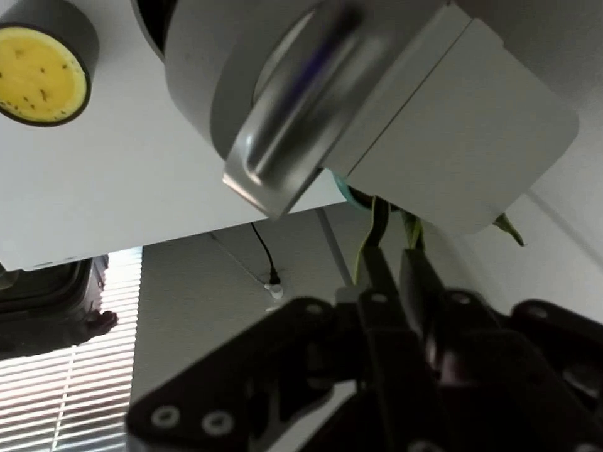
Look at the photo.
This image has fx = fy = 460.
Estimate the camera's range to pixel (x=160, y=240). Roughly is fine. About 67 centimeters.
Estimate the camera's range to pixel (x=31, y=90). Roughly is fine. About 41 centimeters.
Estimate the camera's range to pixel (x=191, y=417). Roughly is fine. About 8 centimeters.
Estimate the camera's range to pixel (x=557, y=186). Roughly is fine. About 67 centimeters.
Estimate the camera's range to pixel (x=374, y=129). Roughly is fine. About 25 centimeters.
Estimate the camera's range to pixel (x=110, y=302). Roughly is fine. About 115 centimeters.
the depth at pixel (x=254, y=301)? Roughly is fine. About 109 centimeters.
